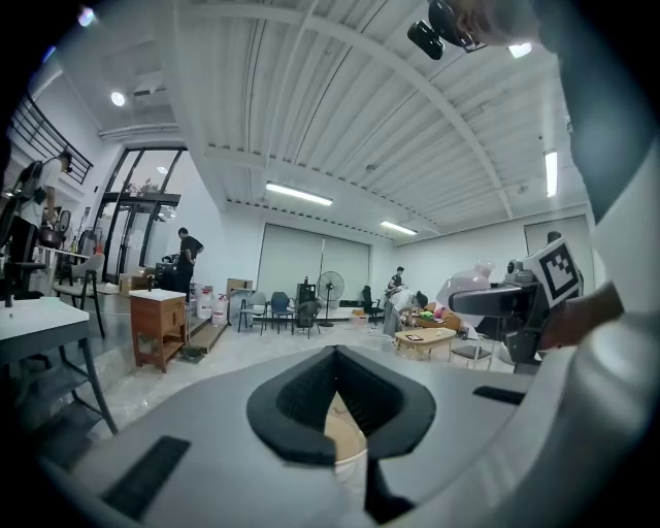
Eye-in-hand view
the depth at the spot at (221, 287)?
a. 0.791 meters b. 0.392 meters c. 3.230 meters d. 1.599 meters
c.
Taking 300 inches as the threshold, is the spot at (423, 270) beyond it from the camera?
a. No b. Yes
a.
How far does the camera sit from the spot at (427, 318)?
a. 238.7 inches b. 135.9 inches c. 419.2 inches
b.
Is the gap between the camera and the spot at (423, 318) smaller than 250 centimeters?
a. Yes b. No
b.
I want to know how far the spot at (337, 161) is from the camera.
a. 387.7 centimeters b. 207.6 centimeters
b.
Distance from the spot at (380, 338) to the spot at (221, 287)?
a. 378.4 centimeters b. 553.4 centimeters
a.
